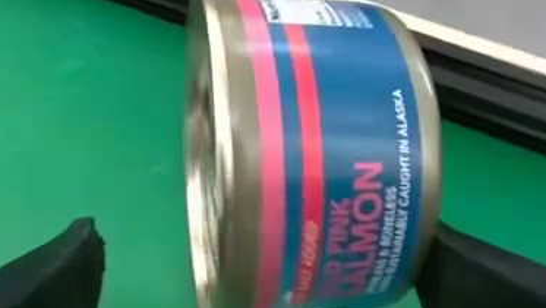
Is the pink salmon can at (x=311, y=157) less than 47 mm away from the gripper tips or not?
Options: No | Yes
Yes
